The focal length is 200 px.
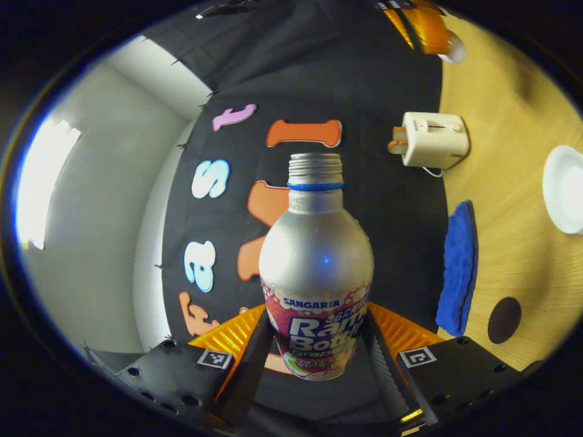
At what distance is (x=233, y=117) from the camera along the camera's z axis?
775 mm

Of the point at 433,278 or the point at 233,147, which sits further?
the point at 233,147

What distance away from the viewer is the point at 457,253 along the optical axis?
1.144 ft

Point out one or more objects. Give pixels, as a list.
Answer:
- water bottle [316, 261]

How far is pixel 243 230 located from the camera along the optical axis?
69.2cm

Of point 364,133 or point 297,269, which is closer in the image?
point 297,269

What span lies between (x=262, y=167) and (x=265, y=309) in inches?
26.66

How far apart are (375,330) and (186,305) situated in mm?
1006

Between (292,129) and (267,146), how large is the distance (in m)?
0.123

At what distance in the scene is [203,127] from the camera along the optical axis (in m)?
0.912

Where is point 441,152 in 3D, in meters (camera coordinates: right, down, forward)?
(0.346, -0.182, 0.338)

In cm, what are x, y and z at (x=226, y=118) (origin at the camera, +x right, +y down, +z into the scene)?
(-32.5, -54.1, 79.7)

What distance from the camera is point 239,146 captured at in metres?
0.791

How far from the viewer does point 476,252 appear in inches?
10.79

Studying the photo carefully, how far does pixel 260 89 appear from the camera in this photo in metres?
0.653

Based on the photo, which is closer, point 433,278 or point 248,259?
point 433,278

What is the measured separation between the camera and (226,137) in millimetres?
822

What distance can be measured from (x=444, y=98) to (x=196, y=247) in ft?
3.769
